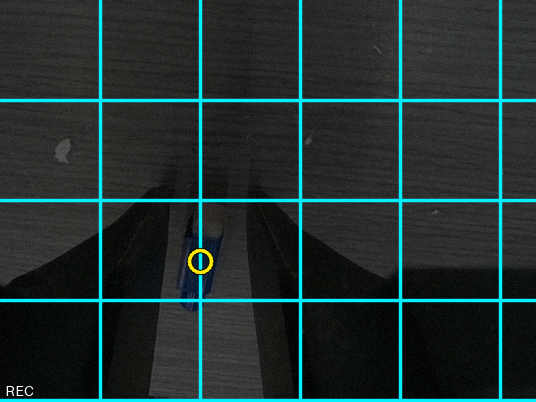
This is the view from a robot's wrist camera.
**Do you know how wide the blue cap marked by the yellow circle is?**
12 mm

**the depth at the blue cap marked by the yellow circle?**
151 mm

